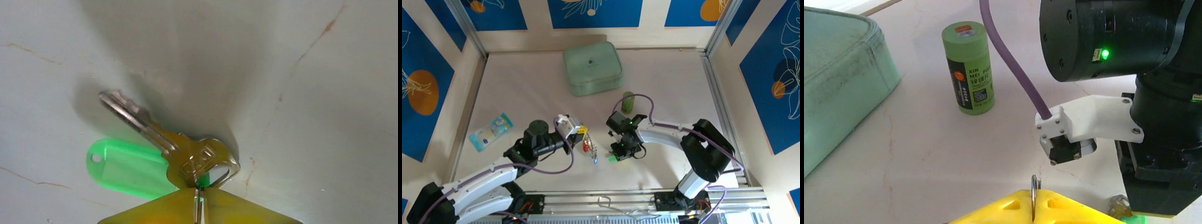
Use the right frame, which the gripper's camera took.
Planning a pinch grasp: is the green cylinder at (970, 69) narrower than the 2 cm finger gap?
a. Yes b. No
b. No
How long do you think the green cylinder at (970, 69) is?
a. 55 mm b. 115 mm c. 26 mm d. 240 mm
b. 115 mm
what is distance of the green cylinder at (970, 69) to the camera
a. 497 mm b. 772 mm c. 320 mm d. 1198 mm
c. 320 mm
